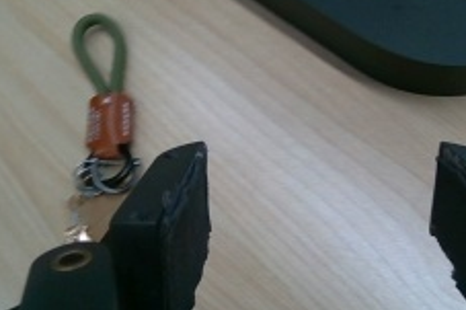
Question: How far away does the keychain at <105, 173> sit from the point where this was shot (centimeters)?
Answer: approximately 24 cm

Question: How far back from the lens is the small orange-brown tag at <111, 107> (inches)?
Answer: approximately 10 in

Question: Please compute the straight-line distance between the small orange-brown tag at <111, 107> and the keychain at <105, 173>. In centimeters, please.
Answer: approximately 4 cm

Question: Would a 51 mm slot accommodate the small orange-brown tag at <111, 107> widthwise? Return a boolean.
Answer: true

